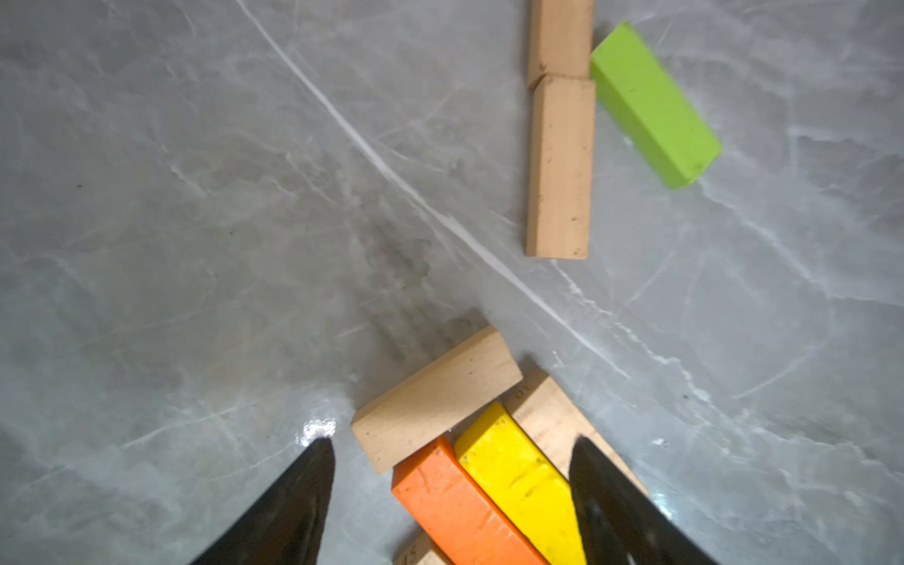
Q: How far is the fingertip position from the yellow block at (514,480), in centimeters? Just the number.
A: 6.7
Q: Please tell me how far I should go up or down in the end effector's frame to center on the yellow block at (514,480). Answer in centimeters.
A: down: 5.3
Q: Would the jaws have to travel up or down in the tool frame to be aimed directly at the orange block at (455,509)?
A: down
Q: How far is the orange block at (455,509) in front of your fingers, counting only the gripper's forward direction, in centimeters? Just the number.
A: 2.0
